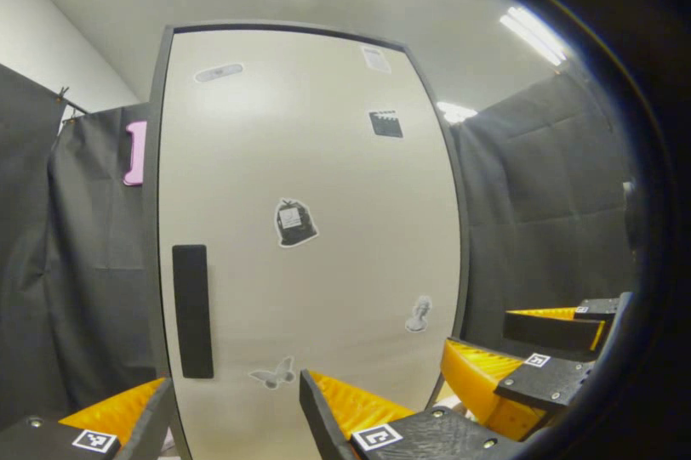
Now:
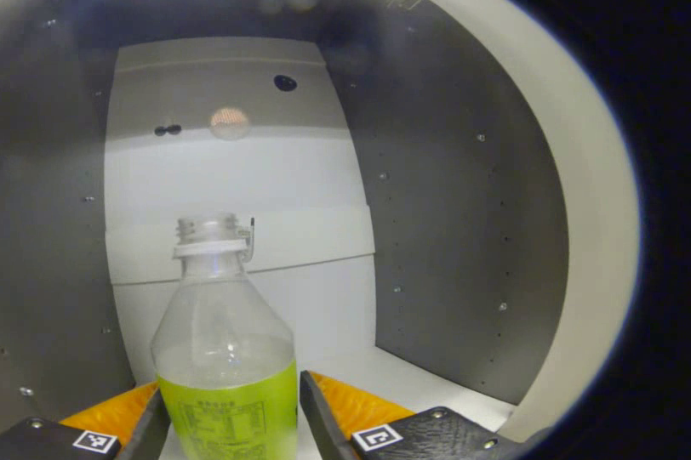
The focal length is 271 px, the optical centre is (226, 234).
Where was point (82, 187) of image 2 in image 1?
hidden
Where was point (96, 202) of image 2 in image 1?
hidden
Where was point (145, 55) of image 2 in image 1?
hidden
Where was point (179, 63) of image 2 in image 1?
hidden
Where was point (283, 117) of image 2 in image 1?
hidden
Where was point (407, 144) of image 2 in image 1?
hidden
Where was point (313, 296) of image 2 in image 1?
hidden
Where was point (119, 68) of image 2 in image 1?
hidden
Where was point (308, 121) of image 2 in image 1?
hidden
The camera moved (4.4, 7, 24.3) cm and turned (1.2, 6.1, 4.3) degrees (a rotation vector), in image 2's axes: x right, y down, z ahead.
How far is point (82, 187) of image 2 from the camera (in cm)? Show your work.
Match in image 1: hidden, so can't triangulate
Depth by eye ≈ 27.7 cm
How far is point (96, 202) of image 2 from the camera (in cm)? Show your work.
Match in image 1: hidden, so can't triangulate
Depth by eye ≈ 31.5 cm
